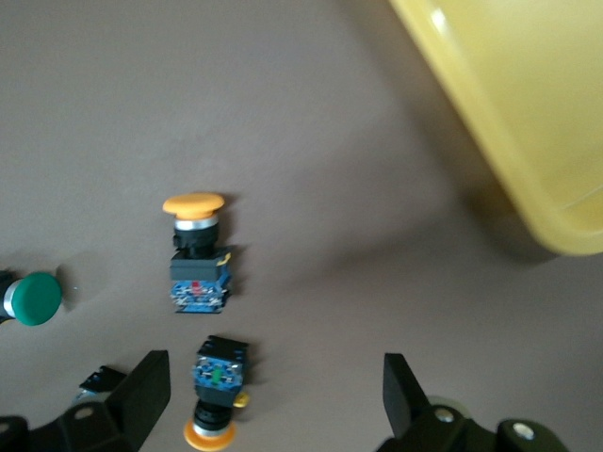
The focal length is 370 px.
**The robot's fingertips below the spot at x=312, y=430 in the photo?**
no

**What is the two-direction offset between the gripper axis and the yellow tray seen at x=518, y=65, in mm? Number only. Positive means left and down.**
[-147, -153]

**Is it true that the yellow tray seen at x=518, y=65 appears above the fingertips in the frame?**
yes

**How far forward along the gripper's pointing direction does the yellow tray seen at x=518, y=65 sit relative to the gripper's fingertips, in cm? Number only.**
8.0

